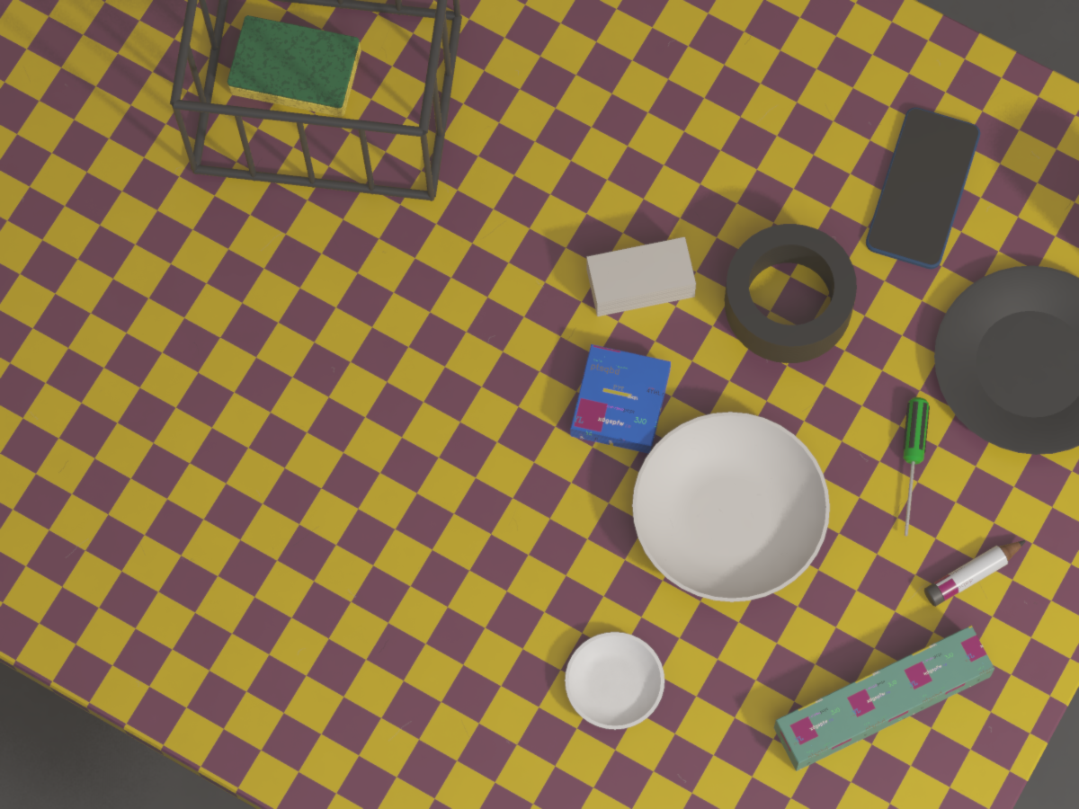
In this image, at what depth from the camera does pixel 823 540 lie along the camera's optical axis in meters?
2.86

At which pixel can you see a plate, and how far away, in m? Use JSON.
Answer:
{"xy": [1014, 359], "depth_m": 2.938}

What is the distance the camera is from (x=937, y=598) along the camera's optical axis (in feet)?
9.38

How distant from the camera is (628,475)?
2915 mm

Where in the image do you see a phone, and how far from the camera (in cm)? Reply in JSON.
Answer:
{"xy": [922, 188], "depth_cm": 298.3}

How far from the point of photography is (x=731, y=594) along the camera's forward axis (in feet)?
9.36

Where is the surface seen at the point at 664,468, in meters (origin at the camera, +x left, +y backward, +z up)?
(-0.111, -2.897, -0.057)

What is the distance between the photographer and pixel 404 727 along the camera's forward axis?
285.0cm

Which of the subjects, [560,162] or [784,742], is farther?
[560,162]

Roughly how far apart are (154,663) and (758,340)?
603mm

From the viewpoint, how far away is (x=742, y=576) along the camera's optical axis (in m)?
2.88

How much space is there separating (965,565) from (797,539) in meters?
0.15

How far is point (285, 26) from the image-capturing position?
3.02 meters

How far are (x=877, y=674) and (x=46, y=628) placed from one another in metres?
0.73

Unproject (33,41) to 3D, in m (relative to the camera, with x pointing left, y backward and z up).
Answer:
(0.469, -3.050, 0.337)

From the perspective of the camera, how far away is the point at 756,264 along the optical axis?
9.624 ft

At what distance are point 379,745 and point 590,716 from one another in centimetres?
18.4
